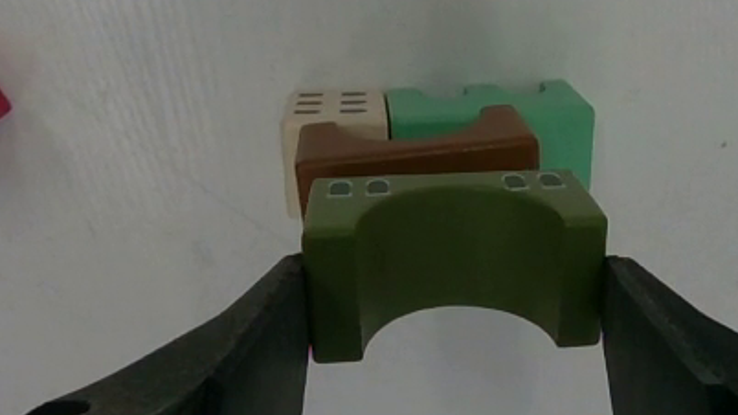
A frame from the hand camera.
### To hold on to the light green block @ x=555, y=111 for as long as possible while panning, which way should the camera go, right or left?
A) right
B) left
A) right

### Compared with panning right, does panning the camera left carry more or less chance of the dark green arch block @ x=505, y=241 blocking the middle of the view?
A) more
B) less
B) less

